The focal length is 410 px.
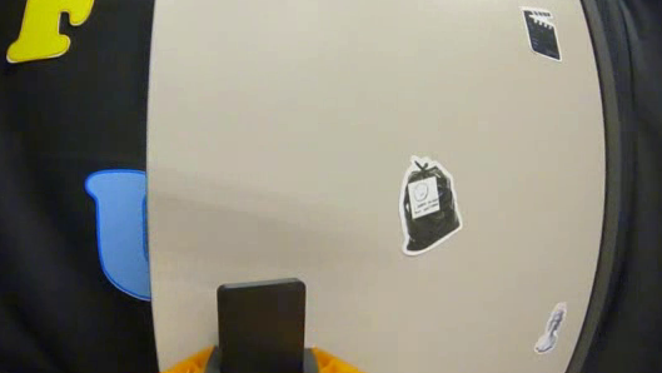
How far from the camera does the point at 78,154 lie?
2.345 ft

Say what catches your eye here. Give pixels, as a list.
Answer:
- white cabinet door [358,85]

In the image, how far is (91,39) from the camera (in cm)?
71.3

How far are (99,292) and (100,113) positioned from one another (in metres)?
0.42

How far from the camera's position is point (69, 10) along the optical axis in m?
0.70

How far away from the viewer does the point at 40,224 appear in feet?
2.30

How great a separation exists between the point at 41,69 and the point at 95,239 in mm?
450

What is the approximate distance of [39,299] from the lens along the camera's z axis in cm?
69.8

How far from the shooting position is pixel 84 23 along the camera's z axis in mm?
709

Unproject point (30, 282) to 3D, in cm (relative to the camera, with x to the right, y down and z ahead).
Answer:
(-64.0, 24.8, 69.4)

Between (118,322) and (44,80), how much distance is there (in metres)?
0.62

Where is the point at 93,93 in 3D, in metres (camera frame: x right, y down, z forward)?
(-0.479, -0.220, 0.717)

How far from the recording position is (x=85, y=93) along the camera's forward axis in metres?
0.71

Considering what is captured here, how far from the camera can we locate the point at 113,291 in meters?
0.72

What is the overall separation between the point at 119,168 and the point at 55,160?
15.4cm
